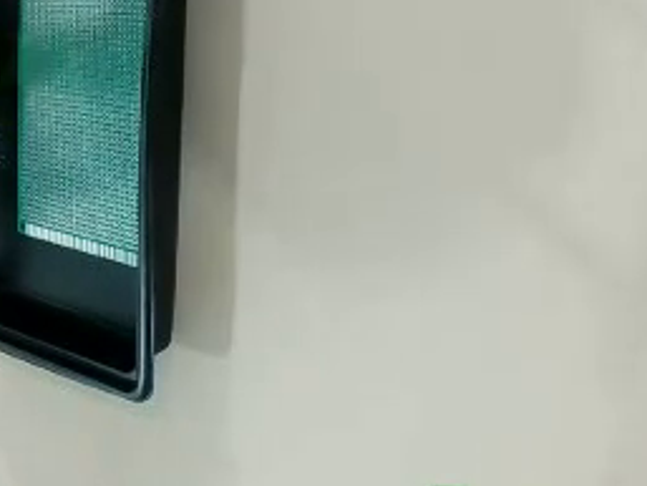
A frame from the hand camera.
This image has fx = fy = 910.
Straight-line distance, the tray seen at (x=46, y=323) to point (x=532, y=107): 21.8 centimeters.
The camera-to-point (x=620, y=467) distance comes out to 26.2 centimeters.
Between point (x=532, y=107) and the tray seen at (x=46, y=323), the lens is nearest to point (x=532, y=107).
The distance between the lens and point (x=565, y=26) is 24.8 centimeters.
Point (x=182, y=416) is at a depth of 35.0 centimeters.
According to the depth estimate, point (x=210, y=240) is 32.7 centimeters from the camera.
